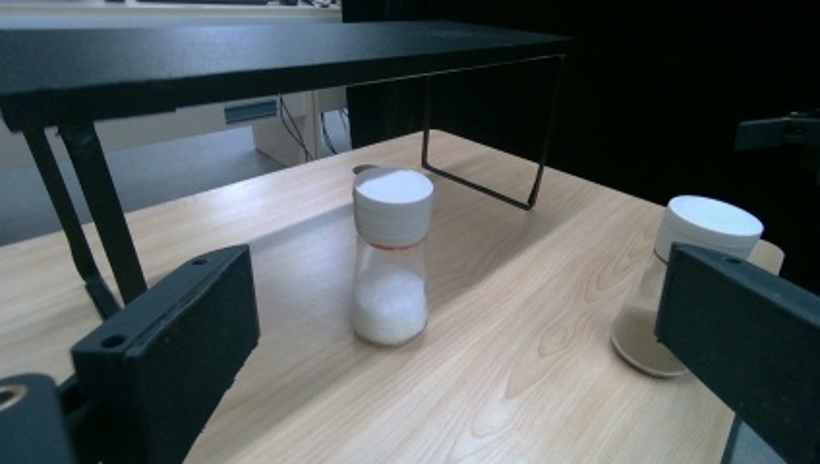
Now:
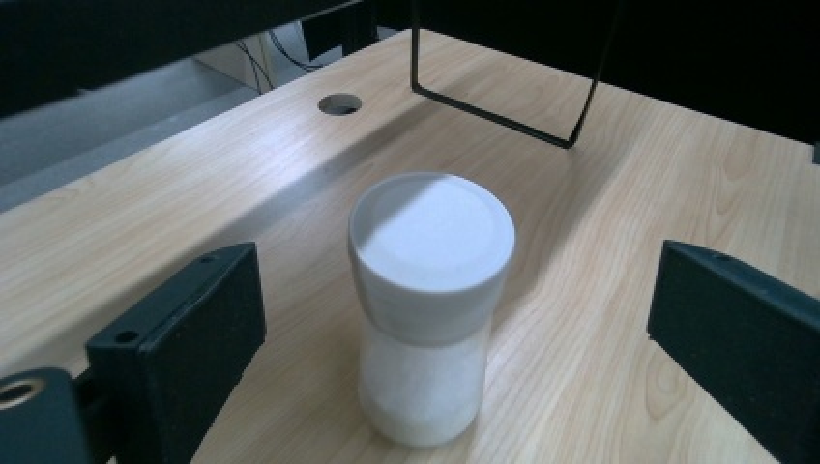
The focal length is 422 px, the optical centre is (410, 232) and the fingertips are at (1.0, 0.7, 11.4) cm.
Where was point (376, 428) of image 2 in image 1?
[356, 331]
